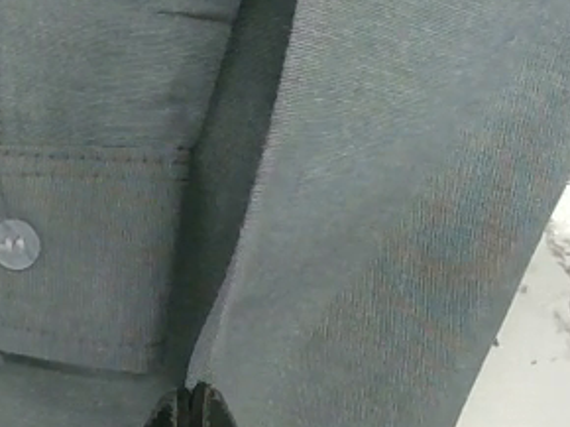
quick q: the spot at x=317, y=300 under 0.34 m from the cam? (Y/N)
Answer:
Y
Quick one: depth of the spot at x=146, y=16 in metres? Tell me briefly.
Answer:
In camera coordinates, the spot at x=146, y=16 has a depth of 0.177 m.
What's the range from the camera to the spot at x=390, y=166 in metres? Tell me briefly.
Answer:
Looking through the camera, the spot at x=390, y=166 is about 0.171 m away.
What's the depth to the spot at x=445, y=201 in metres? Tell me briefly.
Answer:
The depth of the spot at x=445, y=201 is 0.178 m.
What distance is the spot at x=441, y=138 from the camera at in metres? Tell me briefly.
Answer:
In this image, the depth of the spot at x=441, y=138 is roughly 0.175 m.
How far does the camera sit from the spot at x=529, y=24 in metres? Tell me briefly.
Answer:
Relative to the camera, the spot at x=529, y=24 sits at a depth of 0.174 m.
